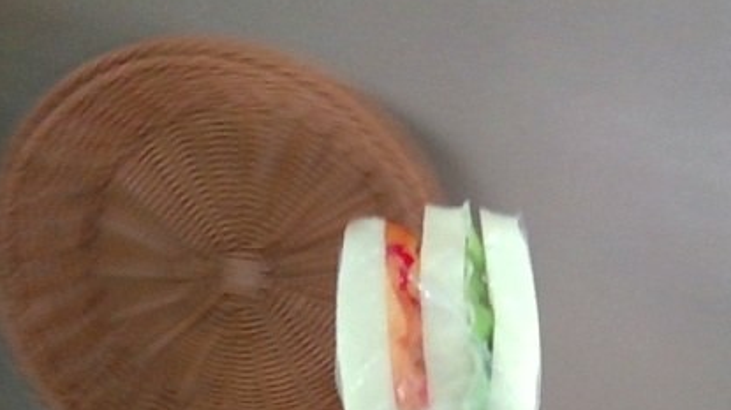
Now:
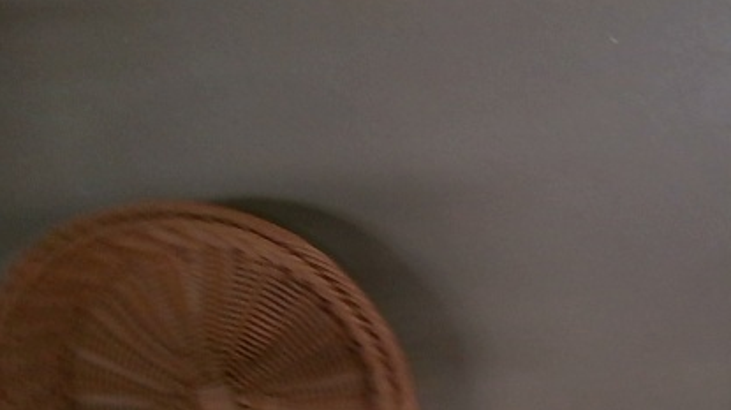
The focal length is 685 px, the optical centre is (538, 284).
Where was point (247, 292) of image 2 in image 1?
[316, 180]
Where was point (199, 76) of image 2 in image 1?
out of view
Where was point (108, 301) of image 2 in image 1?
[170, 134]
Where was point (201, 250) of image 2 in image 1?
[288, 121]
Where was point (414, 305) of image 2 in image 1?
hidden
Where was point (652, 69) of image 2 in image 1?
out of view
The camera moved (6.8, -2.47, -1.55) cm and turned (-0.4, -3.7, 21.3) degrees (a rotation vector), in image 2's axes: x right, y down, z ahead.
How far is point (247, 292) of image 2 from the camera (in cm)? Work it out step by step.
Match in image 1: (316, 180)
Lens distortion: small
Corrected for the turn = (316, 180) rotated by (0.4, 3.7, -21.3) degrees = (340, 255)
Disparity in x = 340 − 247 = 93 px
Pixels from centre = 340 − 538 = -198 px
Depth = (focal length × move right − pixels from centre × move ahead) / disparity = (685 × 6.8 − (-198) × (-1.55)) / 93 = (4658 − 306.9) / 93 = 4351.1 / 93 = 46.8 cm
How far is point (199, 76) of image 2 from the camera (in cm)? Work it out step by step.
Match in image 1: out of view, so can't triangulate
Depth ≈ 44.4 cm
